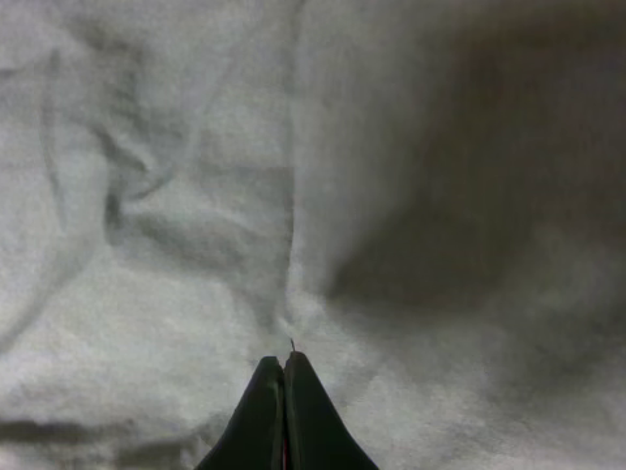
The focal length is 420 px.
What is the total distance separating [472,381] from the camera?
0.130 m

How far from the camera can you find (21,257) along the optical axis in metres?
0.169

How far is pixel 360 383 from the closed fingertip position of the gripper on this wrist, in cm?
5.0

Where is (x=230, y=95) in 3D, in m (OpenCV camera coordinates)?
(-0.028, -0.047, 0.141)

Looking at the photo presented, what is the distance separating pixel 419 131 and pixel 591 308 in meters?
0.066

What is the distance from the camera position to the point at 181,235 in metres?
0.149

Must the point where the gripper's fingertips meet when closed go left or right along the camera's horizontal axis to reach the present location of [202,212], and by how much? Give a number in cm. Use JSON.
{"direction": "left", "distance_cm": 3.1}

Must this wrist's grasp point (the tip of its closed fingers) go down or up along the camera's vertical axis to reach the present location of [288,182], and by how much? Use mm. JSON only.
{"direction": "up", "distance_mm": 52}

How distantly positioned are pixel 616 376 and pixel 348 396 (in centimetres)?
7.3

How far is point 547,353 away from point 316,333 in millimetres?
66

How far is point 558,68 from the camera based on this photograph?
0.378 ft

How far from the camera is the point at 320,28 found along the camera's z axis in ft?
0.423

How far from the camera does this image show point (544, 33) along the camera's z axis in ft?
0.374

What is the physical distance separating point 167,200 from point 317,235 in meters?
0.057

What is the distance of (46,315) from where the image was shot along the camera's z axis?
6.76 inches

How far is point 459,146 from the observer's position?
0.124 metres

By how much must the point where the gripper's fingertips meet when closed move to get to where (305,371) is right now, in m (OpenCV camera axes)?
(0.006, -0.008, -0.012)

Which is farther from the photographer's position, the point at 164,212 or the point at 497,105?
the point at 164,212

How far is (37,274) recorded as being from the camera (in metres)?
0.168

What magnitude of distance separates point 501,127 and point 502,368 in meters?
0.069

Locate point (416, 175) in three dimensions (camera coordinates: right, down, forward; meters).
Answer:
(0.030, -0.018, 0.127)

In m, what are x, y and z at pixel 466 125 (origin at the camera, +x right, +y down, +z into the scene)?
(0.043, -0.031, 0.123)

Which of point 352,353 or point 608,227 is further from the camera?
point 352,353

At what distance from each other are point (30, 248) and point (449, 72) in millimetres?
171
